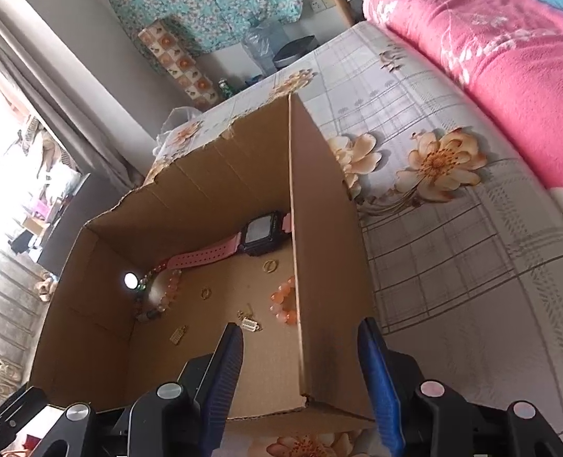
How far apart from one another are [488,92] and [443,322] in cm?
24.9

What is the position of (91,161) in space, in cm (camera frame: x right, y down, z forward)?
(-115.9, -42.7, 169.2)

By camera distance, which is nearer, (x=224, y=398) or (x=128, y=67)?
(x=224, y=398)

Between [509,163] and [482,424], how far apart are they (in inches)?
8.54

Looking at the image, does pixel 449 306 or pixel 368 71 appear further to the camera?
pixel 368 71

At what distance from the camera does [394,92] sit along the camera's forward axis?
348mm

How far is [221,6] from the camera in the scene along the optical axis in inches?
65.65

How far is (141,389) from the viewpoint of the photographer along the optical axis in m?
0.29

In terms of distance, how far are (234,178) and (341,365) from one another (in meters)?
0.21

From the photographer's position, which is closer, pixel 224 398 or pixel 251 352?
pixel 224 398

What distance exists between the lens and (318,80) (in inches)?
20.10

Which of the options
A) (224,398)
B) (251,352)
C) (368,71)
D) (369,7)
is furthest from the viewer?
(369,7)

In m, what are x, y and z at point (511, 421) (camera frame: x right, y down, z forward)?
(0.056, 0.046, 0.053)

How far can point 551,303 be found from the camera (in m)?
0.13

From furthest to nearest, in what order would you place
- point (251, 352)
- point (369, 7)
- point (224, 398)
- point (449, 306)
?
point (369, 7), point (251, 352), point (449, 306), point (224, 398)

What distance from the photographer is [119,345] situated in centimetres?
32.9

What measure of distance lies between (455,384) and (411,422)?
119 millimetres

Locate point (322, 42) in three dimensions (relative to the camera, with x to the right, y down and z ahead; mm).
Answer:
(250, -1223, 1835)

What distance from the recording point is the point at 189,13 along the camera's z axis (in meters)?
1.69

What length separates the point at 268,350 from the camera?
24.1 cm

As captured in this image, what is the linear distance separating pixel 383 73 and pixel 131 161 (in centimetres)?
190.7

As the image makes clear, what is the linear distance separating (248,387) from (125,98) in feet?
6.27

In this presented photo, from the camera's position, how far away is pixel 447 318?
0.18 metres
